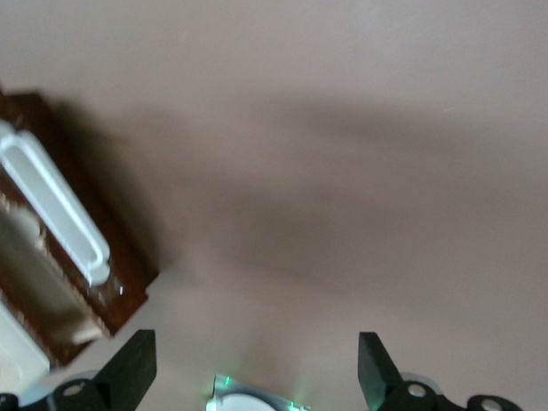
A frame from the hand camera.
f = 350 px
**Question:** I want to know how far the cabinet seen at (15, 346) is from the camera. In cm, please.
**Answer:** 41.3 centimetres

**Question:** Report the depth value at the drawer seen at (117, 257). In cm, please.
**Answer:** 55.0 centimetres

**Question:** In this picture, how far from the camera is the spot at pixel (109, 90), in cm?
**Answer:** 50.2 centimetres

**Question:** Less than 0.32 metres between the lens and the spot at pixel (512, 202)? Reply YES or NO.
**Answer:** NO

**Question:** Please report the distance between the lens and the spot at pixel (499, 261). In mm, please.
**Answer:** 449 millimetres

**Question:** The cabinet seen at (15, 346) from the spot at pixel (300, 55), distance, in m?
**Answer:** 0.484 metres

